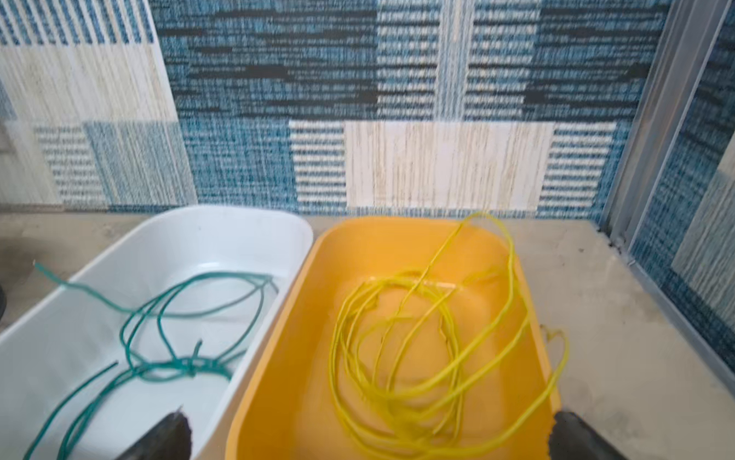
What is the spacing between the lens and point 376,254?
0.353 metres

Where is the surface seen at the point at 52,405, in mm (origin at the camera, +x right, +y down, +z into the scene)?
(-214, 112, 254)

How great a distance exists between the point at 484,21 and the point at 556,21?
0.248 feet

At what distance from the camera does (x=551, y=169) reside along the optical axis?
18.36 inches

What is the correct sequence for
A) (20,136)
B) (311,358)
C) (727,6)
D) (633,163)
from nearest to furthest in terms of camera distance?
(311,358) → (727,6) → (633,163) → (20,136)

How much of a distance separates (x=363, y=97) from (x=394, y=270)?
0.676 ft

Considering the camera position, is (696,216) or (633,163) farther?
(633,163)

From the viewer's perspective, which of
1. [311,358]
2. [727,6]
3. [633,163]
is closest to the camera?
[311,358]

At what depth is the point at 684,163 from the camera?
1.288 ft

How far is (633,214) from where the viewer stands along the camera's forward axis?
45.2cm

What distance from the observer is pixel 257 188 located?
20.04 inches

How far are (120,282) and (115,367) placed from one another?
6.6 cm

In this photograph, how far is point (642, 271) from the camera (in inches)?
17.72

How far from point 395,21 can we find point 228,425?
38.5 cm

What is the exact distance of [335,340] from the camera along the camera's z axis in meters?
0.294

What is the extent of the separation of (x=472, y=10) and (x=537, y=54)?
3.40 inches

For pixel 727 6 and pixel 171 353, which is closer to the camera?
pixel 171 353

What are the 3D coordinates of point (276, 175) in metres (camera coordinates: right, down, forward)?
(-0.122, -0.069, 0.498)

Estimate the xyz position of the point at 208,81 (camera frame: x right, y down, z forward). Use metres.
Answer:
(-0.190, -0.166, 0.446)

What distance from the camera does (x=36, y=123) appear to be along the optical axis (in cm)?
48.4

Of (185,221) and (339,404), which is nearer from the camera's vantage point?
(339,404)

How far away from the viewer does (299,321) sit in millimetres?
260

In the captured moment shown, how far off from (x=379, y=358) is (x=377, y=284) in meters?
0.065
